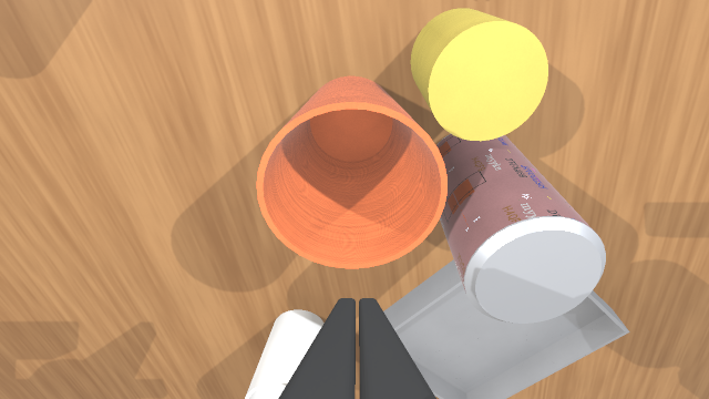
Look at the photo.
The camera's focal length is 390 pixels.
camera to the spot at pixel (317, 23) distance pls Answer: The distance from the camera to the spot at pixel (317, 23) comes out to 239 millimeters.
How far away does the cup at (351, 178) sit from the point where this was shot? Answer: Relative to the camera, the cup at (351, 178) sits at a depth of 264 millimeters.
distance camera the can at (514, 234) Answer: Measured from the camera, the can at (514, 234) is 172 millimeters away.
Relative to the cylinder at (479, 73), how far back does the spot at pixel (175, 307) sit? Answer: Measured from the camera, the spot at pixel (175, 307) sits behind the cylinder at (479, 73) by 169 millimeters.
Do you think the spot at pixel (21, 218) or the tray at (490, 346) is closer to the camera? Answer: The spot at pixel (21, 218) and the tray at (490, 346) differ in depth, and the closer of them is the spot at pixel (21, 218).
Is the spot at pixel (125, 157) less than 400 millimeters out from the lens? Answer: Yes
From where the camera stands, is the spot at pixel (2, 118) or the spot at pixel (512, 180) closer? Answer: Comparing how far the spot at pixel (2, 118) and the spot at pixel (512, 180) are from the camera, the nearer is the spot at pixel (512, 180).
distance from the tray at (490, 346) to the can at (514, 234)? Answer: The Euclidean distance from the tray at (490, 346) to the can at (514, 234) measures 258 millimeters.
